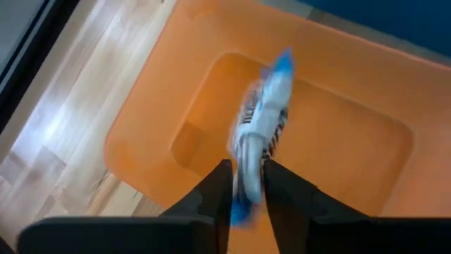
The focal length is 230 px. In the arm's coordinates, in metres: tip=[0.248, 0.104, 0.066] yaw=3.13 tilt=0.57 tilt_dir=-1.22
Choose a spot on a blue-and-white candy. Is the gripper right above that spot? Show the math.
Blue-and-white candy: at (261, 121)
Where the gripper would land: (248, 169)
Gap right in the image ~ 0.008 m
Gap up in the image ~ 0.021 m
Image right, in the arm's axes = (cos(yaw), sin(yaw)) = (cos(3.13), sin(3.13)) = (-1.000, 0.012)
Image up, in the arm's axes = (-sin(yaw), cos(yaw)) = (-0.012, -1.000)
Move = gap right * image right + gap up * image up = 0.008 * (-1.000, 0.012) + 0.021 * (-0.012, -1.000) = (-0.008, -0.021) m
Target = tip + move = (0.248, 0.104) + (-0.008, -0.021) = (0.240, 0.083) m
Length of the move = sqrt((-0.008)**2 + (-0.021)**2) = 0.022 m
Lined up (within 0.02 m)? 0.022 >= 0.02, so no
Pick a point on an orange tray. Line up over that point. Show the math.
Orange tray: at (156, 127)
Where the gripper would land: (248, 169)
Gap right in the image ~ -0.076 m
Gap up in the image ~ 0.032 m
Image right, in the arm's axes = (cos(yaw), sin(yaw)) = (cos(3.13), sin(3.13)) = (-1.000, 0.012)
Image up, in the arm's axes = (-sin(yaw), cos(yaw)) = (-0.012, -1.000)
Move = gap right * image right + gap up * image up = -0.076 * (-1.000, 0.012) + 0.032 * (-0.012, -1.000) = (0.076, -0.033) m
Target = tip + move = (0.248, 0.104) + (0.076, -0.033) = (0.324, 0.071) m
Length of the move = sqrt(0.076**2 + (-0.033)**2) = 0.083 m
Lined up before the move (within 0.02 m)? 0.083 >= 0.02, so no
